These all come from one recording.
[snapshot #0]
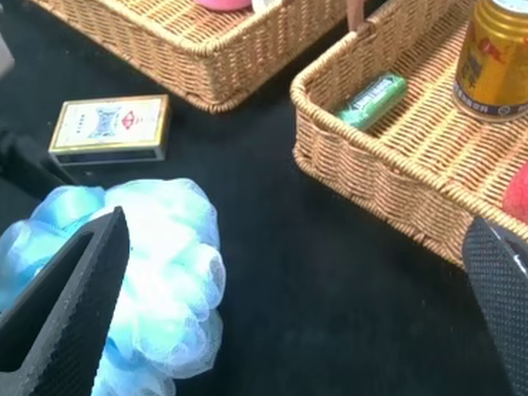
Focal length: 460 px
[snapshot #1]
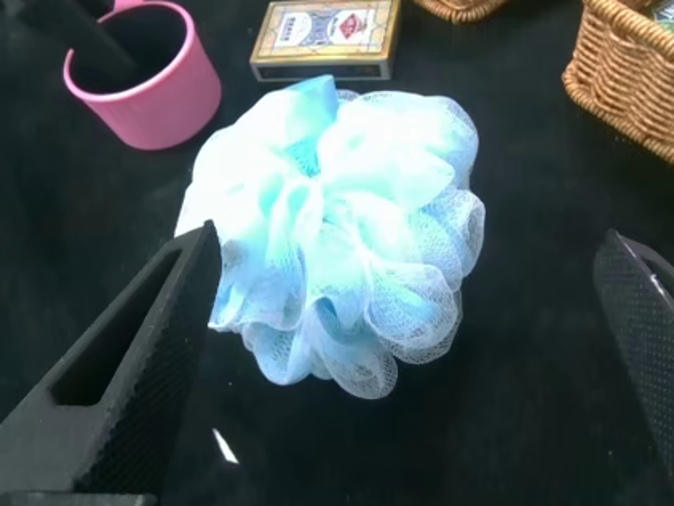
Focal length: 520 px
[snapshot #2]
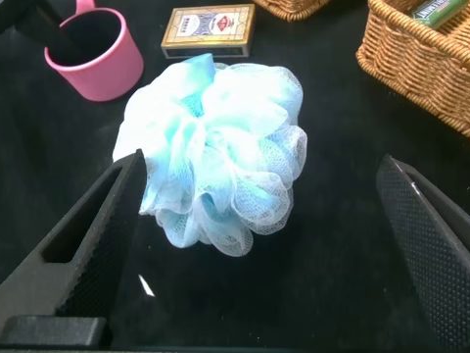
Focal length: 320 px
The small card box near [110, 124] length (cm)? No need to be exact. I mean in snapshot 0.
10 cm
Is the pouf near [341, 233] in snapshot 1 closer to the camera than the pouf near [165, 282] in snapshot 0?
yes
